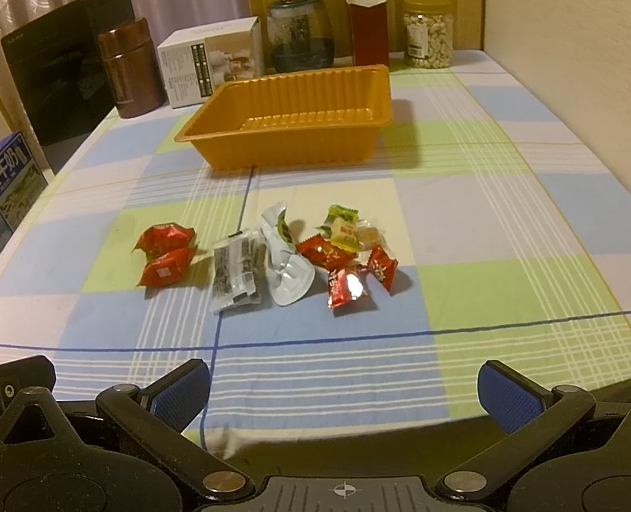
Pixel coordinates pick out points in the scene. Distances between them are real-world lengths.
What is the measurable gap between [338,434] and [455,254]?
0.654 ft

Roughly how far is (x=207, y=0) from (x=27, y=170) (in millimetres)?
1001

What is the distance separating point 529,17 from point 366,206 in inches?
19.85

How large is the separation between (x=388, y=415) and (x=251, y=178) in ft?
1.150

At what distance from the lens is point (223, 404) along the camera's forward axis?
287 mm

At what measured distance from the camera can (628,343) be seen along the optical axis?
0.260 metres

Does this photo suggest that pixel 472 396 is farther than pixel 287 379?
No

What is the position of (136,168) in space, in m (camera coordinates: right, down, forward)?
(-0.279, -0.135, 0.587)

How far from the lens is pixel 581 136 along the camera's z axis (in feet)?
1.625

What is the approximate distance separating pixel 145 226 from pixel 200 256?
107 millimetres

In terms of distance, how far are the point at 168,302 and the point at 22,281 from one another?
9.51 inches

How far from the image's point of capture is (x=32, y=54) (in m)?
0.819

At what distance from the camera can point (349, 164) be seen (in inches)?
19.86

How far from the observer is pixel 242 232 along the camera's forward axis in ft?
1.313

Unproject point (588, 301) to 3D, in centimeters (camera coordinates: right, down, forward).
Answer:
(23.6, 3.9, 30.0)

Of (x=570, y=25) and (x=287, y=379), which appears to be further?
(x=570, y=25)

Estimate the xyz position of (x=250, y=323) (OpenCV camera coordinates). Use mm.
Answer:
(-55, 56, 341)

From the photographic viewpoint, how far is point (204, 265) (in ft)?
1.327

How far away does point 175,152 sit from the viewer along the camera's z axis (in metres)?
0.603

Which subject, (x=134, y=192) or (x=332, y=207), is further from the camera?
(x=134, y=192)

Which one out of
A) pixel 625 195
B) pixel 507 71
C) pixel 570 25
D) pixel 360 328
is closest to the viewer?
pixel 360 328

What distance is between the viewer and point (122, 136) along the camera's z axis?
0.692 meters

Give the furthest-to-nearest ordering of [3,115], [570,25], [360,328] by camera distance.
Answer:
[3,115] > [570,25] > [360,328]
